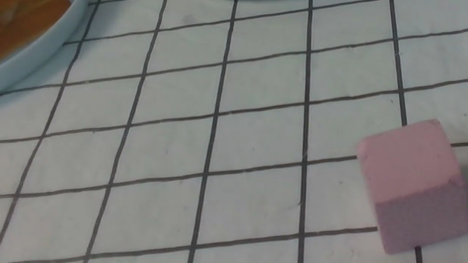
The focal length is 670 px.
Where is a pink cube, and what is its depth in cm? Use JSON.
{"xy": [406, 155], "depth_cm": 25.8}
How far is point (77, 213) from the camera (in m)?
0.32
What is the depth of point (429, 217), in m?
0.26
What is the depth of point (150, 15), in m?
0.43
